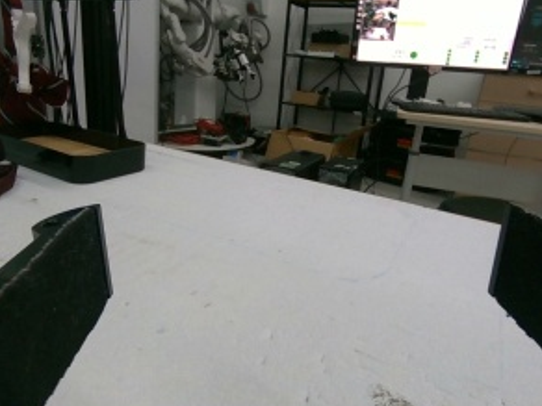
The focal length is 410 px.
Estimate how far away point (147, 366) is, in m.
0.181
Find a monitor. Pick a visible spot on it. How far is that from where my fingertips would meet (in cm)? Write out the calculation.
Where the fingertips would meet: at (287, 226), depth ≈ 11.2 cm
Monitor: at (429, 23), depth ≈ 155.2 cm
Forward = object depth − fingertip depth = 155.2 − 11.2 = 144.0 cm
Right of the fingertips ≈ 66.3 cm
Down from the fingertips ≈ -70.3 cm
Straight-line distance = √(forward² + right² + down²) = √(144.0² + 66.3² + (-70.3)²) = 173.4 cm
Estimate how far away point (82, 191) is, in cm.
38.7
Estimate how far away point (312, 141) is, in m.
2.649
